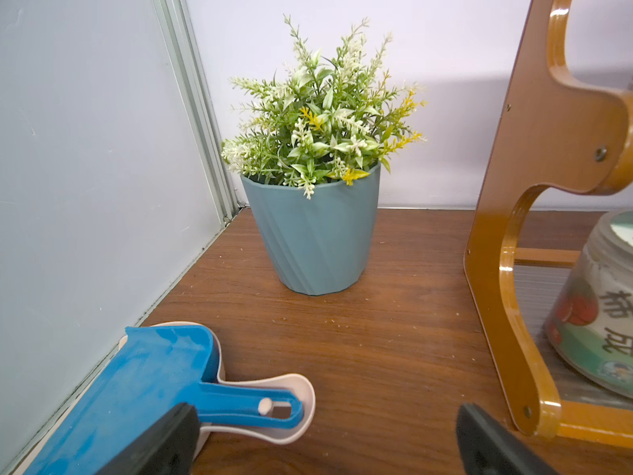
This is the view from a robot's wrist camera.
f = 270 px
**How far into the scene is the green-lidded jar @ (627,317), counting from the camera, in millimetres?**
156 millimetres.

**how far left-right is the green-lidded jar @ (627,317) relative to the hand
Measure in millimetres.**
Right: 177 millimetres.

